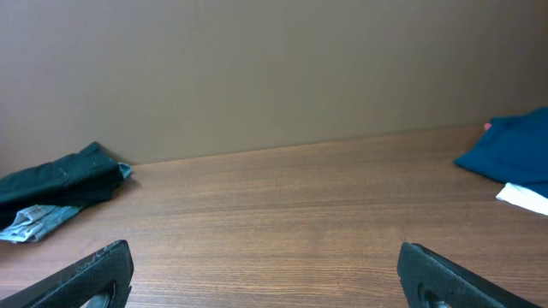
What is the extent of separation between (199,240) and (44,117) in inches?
24.19

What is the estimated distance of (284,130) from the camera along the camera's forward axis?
2.056 feet

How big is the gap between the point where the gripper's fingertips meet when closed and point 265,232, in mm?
306

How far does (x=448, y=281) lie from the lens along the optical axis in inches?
2.79

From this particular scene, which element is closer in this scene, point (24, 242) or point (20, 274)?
point (20, 274)

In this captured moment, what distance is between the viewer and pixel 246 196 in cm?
48.5

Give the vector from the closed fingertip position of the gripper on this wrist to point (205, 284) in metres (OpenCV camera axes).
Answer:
(-0.079, 0.122, 0.235)

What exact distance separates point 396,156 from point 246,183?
0.278 meters

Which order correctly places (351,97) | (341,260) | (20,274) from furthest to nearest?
(351,97), (20,274), (341,260)

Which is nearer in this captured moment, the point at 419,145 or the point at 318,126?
the point at 419,145

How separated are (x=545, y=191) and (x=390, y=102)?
282mm

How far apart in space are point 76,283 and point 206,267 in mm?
310

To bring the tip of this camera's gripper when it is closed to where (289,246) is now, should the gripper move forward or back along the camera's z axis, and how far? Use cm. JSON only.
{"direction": "forward", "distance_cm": 26.1}

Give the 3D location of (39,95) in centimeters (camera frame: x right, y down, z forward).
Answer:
(-57.3, -14.3, 68.0)

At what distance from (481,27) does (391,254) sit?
1.412 feet

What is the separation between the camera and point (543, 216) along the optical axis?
315 millimetres

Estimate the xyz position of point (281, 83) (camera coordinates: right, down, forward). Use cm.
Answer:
(2.0, -14.4, 57.4)

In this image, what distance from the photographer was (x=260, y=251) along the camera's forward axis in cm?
36.0

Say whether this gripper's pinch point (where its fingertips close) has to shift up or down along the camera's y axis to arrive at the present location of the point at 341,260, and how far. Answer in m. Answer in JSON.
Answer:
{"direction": "down", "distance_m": 0.089}

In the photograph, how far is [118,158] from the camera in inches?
29.16

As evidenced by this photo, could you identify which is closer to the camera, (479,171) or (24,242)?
(479,171)

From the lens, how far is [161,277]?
353mm

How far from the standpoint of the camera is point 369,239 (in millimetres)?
338

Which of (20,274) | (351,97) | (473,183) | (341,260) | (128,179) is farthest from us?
(128,179)

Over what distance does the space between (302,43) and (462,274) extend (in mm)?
519

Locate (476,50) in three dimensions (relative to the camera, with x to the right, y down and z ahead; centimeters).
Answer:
(36.5, -18.4, 48.9)

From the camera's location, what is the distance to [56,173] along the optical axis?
0.627 m
